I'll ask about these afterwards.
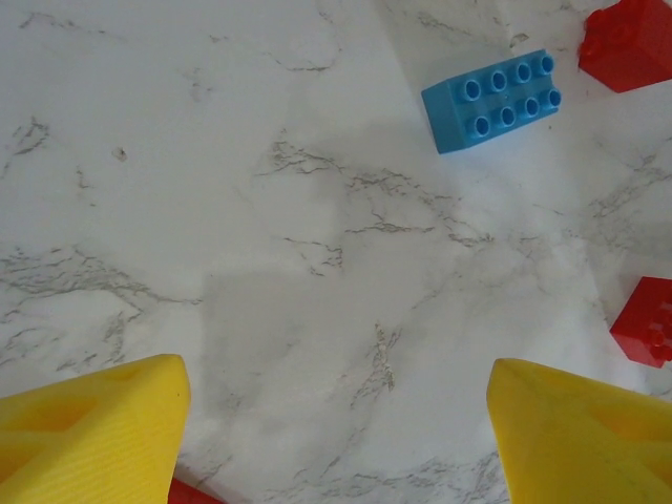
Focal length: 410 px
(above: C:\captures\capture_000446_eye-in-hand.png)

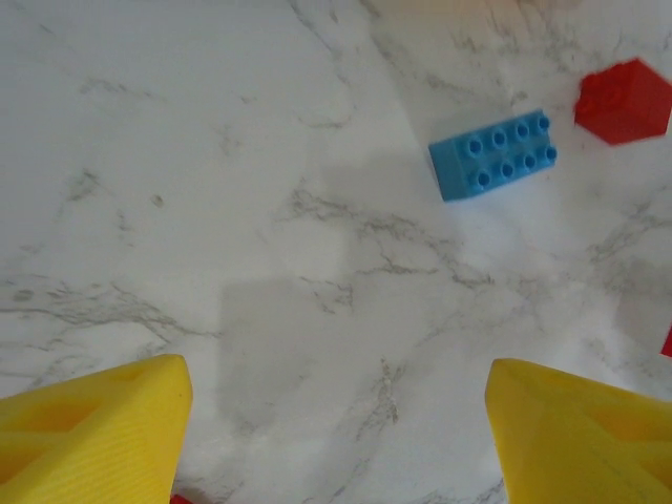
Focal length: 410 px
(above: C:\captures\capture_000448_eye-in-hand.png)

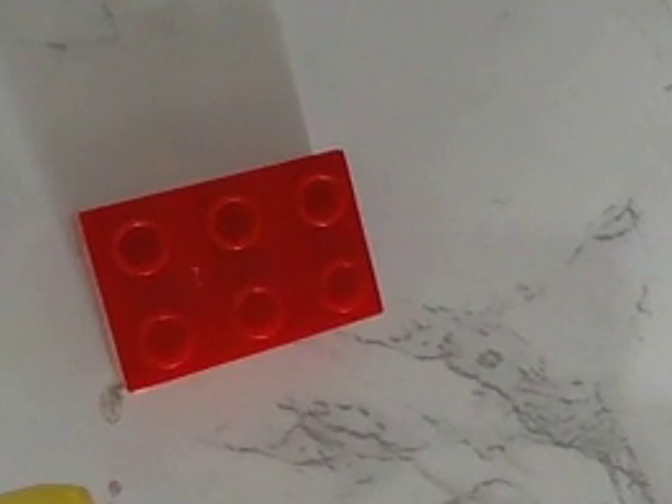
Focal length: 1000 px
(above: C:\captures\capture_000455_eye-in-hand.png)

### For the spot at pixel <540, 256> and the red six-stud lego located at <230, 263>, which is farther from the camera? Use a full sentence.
Between the spot at pixel <540, 256> and the red six-stud lego located at <230, 263>, the greater distance from the camera belongs to the spot at pixel <540, 256>.

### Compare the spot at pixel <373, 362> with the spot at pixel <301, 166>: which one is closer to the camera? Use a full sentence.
Of the two, the spot at pixel <373, 362> and the spot at pixel <301, 166>, the one nearest the camera is the spot at pixel <301, 166>.

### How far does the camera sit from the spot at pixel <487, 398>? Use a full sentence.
The range from the camera to the spot at pixel <487, 398> is 0.216 m.

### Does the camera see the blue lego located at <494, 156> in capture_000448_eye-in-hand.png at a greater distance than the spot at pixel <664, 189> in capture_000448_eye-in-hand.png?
no

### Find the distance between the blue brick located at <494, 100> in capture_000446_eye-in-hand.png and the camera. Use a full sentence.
The image puts the blue brick located at <494, 100> in capture_000446_eye-in-hand.png at a depth of 0.186 m.

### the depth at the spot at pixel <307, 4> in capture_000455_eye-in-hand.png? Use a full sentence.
The camera's distance to the spot at pixel <307, 4> in capture_000455_eye-in-hand.png comes out to 0.201 m.

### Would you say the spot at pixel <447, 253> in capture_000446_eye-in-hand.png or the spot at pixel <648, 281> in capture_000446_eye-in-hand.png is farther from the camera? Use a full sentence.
Of the spot at pixel <447, 253> in capture_000446_eye-in-hand.png and the spot at pixel <648, 281> in capture_000446_eye-in-hand.png, the one sitting further away is the spot at pixel <648, 281> in capture_000446_eye-in-hand.png.

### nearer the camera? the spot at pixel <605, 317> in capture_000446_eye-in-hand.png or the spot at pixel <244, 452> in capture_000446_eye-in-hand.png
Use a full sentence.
Comparing how far the spot at pixel <605, 317> in capture_000446_eye-in-hand.png and the spot at pixel <244, 452> in capture_000446_eye-in-hand.png are from the camera, the nearer is the spot at pixel <244, 452> in capture_000446_eye-in-hand.png.

